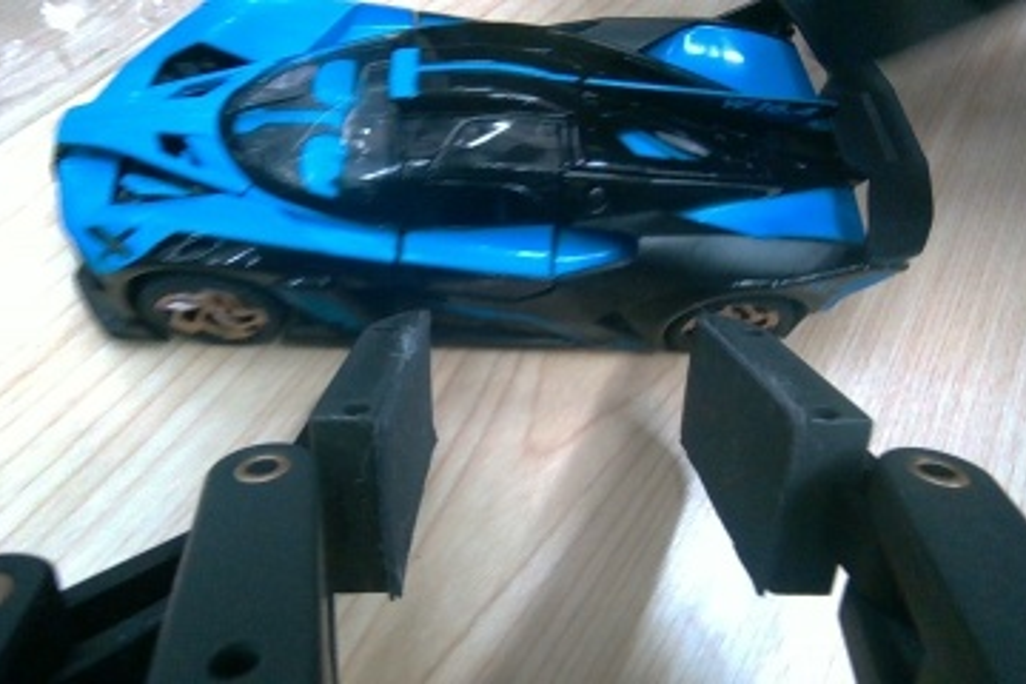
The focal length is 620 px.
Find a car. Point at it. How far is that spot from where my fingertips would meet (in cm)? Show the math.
Where the fingertips would meet: pixel (557, 383), depth: about 11.4 cm
Car: pixel (337, 163), depth: about 9.0 cm
Forward = object depth - fingertip depth = 9.0 - 11.4 = -2.4 cm
Right of the fingertips: about -3.4 cm
Down from the fingertips: about -3.4 cm
Straight-line distance = sqrt(forward^2 + right^2 + down^2) = sqrt((-2.4)^2 + (-3.4)^2 + (-3.4)^2) = 5.4 cm
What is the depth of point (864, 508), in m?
0.068
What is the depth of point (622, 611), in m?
0.099
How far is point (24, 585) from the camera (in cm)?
5.2
